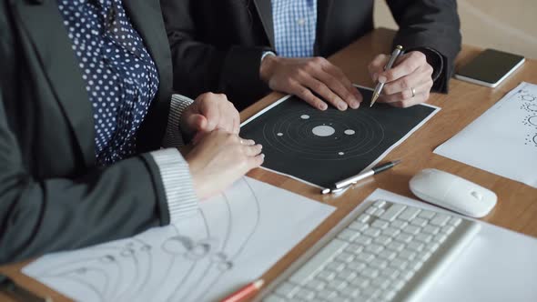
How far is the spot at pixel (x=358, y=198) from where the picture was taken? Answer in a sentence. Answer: Relative to the camera, the spot at pixel (x=358, y=198) sits at a depth of 110.6 cm.
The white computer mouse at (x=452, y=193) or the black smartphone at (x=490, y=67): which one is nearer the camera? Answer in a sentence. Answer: The white computer mouse at (x=452, y=193) and the black smartphone at (x=490, y=67) differ in depth, and the closer of them is the white computer mouse.
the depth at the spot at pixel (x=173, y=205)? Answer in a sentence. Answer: The spot at pixel (x=173, y=205) appears at a camera distance of 105.3 cm.
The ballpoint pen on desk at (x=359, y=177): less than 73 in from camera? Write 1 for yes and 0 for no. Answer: 1
